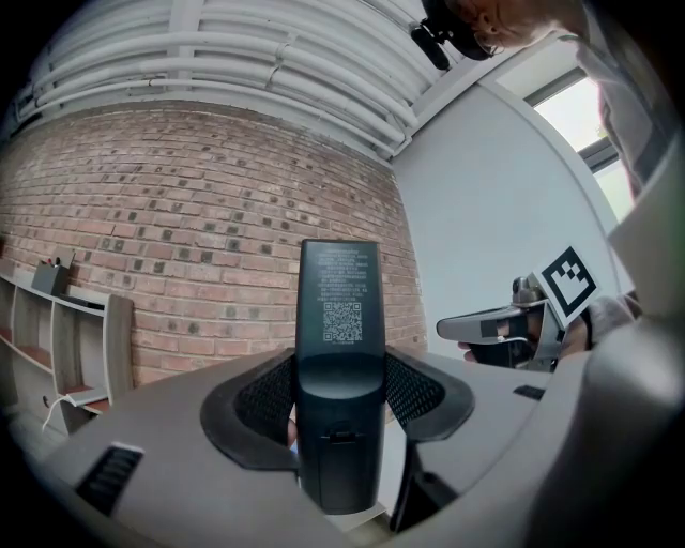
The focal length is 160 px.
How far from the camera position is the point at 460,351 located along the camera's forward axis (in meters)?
0.749

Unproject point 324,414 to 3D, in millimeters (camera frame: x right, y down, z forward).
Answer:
(-11, 89, 82)

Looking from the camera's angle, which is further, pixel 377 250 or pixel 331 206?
pixel 331 206

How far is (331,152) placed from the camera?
952 millimetres

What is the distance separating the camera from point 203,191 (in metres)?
0.488

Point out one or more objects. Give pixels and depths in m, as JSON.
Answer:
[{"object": "remote control", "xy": [339, 321], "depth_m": 0.097}]

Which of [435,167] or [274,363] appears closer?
[274,363]

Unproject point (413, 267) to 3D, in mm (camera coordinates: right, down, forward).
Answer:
(486, -43, 1046)

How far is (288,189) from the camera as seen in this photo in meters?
0.697

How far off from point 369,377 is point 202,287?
580 millimetres

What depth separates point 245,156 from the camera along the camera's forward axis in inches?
24.37

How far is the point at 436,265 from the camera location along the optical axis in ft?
3.164

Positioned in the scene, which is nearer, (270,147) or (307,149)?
(270,147)

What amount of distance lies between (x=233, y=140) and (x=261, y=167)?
254mm

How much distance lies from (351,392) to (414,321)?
0.953 meters

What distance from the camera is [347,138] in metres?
1.118

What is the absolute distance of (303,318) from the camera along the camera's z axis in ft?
0.320

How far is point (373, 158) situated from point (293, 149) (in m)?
0.749
